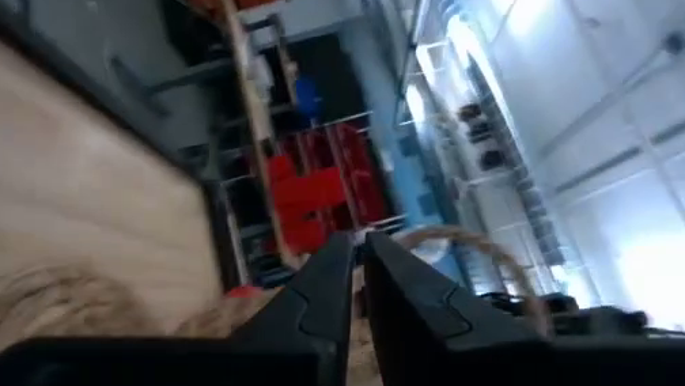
Operator: The surface at <309, 224> is how far from the camera?
Robot: Approx. 8 ft
Operator: distance camera the surface at <46, 215>
Robot: Approx. 1 ft
Operator: Less than 15 ft from the camera: is that where the surface at <135, 4> is? Answer yes or no.
Robot: Yes
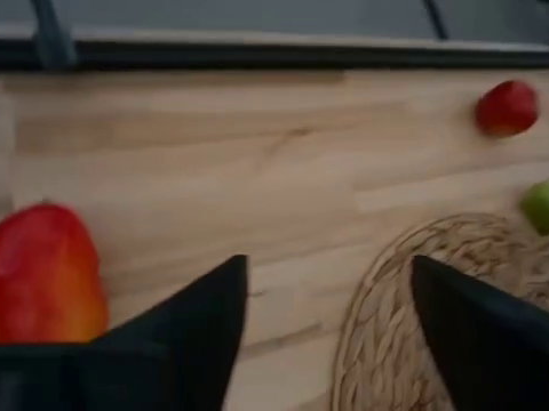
Operator: The surface at <103, 118> is how far from the camera?
Robot: Approx. 1 ft
Operator: distance camera the surface at <117, 272>
Robot: Approx. 1 ft
Operator: Less than 0.8 ft from the camera: is that where the surface at <439, 138> is? Answer yes or no.
Robot: No
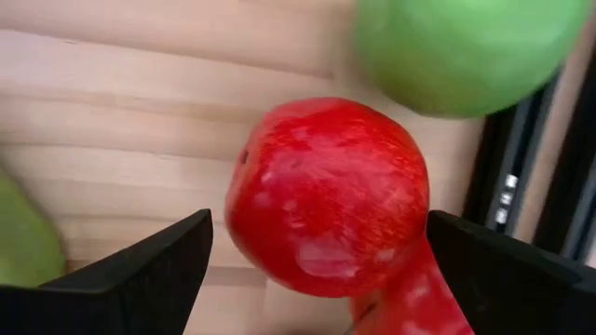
Operator: Less than 0.7 ft from the camera: is that where the surface at <205, 105> is? Answer yes or no.
Robot: Yes
